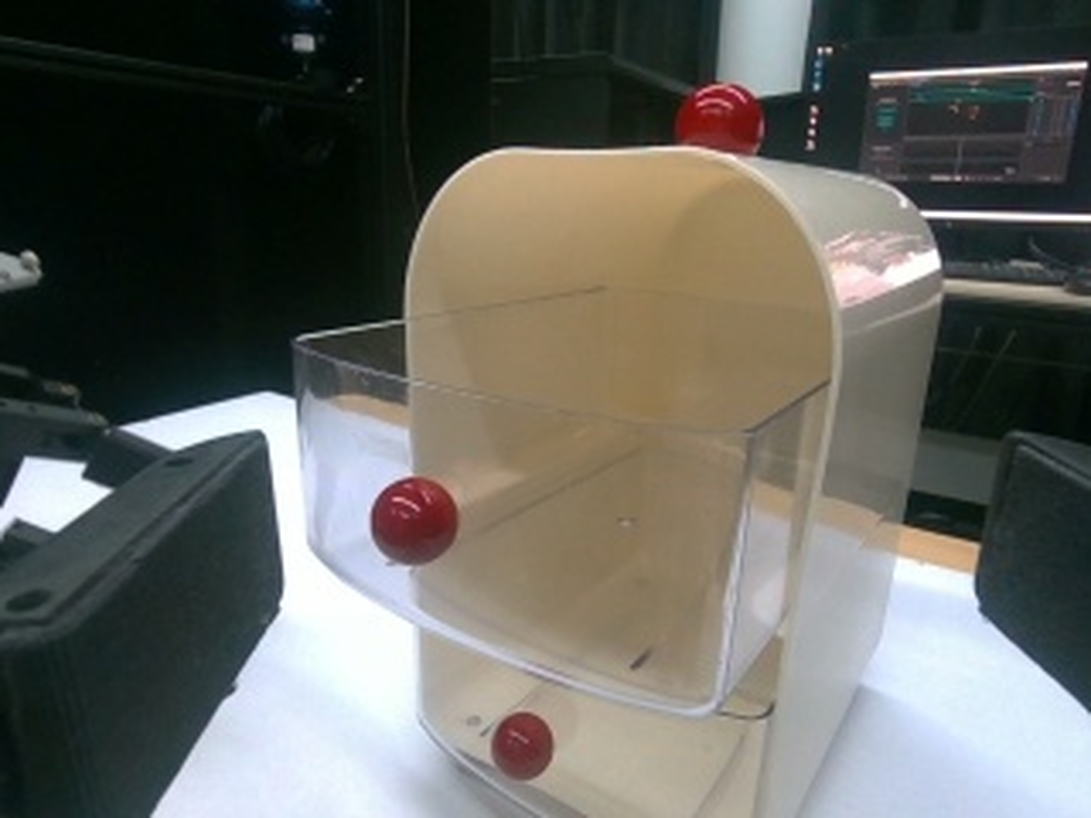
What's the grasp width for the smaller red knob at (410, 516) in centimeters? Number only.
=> 1.7
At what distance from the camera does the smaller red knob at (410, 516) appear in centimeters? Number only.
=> 14.4
